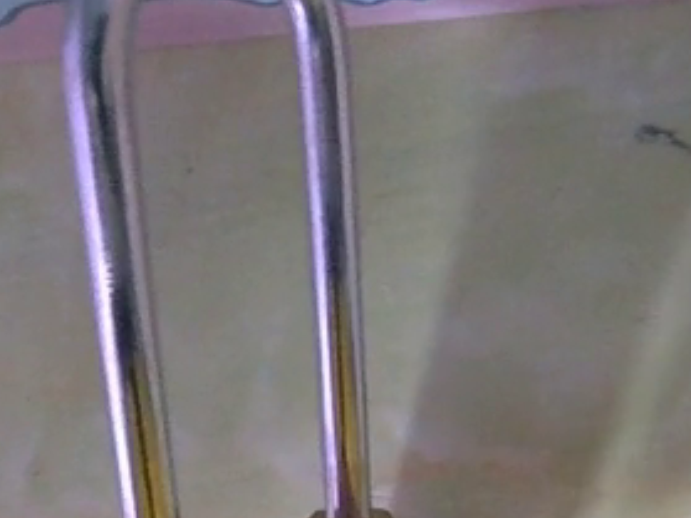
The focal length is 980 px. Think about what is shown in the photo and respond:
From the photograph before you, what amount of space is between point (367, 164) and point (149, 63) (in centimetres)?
2.7

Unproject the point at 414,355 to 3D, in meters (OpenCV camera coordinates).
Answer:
(0.007, 0.010, 0.102)

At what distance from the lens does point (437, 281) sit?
10.3 cm

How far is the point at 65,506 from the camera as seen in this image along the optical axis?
10.7 cm

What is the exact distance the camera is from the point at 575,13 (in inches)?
4.08

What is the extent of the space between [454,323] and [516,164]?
1.8cm

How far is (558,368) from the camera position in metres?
0.100

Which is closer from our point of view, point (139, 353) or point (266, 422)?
point (139, 353)

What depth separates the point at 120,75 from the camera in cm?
6.9

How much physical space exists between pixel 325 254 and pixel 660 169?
4.0cm

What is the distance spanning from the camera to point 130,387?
7.4 cm

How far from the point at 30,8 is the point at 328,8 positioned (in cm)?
3.9

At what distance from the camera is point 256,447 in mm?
104

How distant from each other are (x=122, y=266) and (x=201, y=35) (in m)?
0.045

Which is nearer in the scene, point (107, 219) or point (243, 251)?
point (107, 219)

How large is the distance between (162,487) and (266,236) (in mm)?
36

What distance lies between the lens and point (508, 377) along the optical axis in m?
0.101

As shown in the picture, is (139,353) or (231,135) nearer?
(139,353)

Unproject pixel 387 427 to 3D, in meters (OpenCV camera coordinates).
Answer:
(0.004, 0.018, 0.102)

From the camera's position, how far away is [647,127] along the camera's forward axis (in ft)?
0.332

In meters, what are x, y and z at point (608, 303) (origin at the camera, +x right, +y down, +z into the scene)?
(0.027, 0.005, 0.100)
